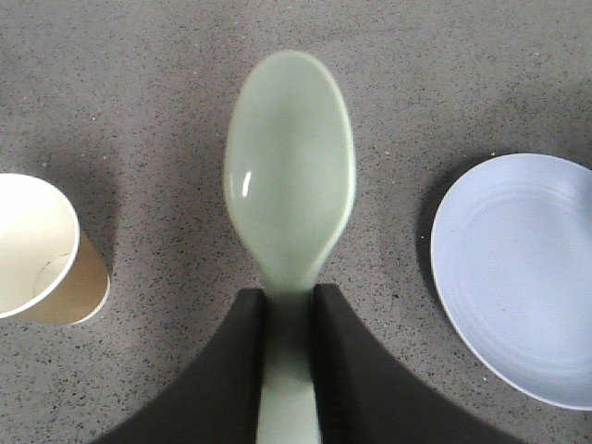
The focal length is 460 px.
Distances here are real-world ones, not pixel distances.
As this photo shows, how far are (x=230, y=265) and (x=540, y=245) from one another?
0.919 ft

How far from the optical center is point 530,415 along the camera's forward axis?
0.369 meters

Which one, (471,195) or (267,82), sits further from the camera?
(471,195)

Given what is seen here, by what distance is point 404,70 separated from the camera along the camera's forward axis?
50.2 centimetres

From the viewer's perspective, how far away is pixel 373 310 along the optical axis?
393 mm

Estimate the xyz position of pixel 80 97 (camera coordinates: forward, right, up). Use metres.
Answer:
(0.456, -0.205, 0.104)

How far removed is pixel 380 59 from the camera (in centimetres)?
50.6

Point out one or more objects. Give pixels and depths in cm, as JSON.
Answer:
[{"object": "plate", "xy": [523, 268], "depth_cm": 41.1}, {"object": "brown paper cup", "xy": [37, 254], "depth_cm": 36.1}, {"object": "mint-green spoon", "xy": [289, 175], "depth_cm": 12.6}]

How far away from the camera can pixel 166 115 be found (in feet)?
1.494

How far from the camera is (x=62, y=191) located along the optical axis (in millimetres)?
415

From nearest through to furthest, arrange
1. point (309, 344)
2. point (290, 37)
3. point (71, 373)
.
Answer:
1. point (309, 344)
2. point (71, 373)
3. point (290, 37)

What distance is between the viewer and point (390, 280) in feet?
1.326

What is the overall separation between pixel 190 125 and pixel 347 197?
14.03 inches

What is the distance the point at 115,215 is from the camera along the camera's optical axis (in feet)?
1.344

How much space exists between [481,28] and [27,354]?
565 millimetres

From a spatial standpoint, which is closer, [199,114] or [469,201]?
[469,201]

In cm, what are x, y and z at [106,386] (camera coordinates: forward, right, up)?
(35.4, -13.9, -14.2)

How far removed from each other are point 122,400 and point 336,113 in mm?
317
